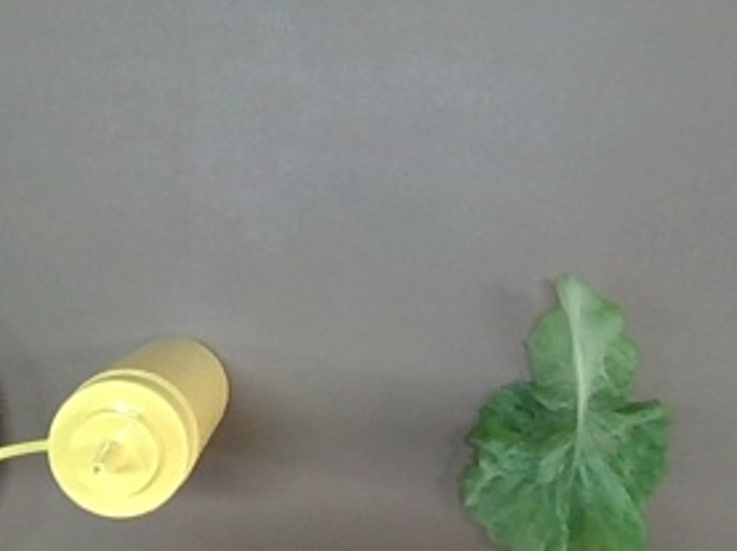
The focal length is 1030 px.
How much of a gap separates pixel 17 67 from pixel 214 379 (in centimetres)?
21.5

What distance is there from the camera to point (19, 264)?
1.969 ft

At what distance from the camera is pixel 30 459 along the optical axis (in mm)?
606

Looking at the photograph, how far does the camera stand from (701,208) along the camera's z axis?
1.968 feet

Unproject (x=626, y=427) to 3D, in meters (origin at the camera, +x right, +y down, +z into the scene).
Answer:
(0.147, 0.087, 0.589)

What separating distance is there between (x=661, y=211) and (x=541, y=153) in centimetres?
7.7

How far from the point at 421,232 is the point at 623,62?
0.491 feet

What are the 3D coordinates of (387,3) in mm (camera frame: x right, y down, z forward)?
(10, -153, 593)

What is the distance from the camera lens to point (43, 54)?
0.594 meters

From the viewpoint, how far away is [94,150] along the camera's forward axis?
1.958ft

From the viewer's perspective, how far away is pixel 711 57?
1.953 ft

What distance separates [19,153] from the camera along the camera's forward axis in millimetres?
597

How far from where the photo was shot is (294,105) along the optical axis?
596 millimetres

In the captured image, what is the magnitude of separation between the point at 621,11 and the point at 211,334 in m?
0.298

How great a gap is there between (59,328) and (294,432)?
0.495ft

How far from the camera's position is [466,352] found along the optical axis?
1.982ft

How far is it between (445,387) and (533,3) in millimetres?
225

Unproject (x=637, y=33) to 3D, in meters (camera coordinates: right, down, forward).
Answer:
(0.152, -0.137, 0.595)
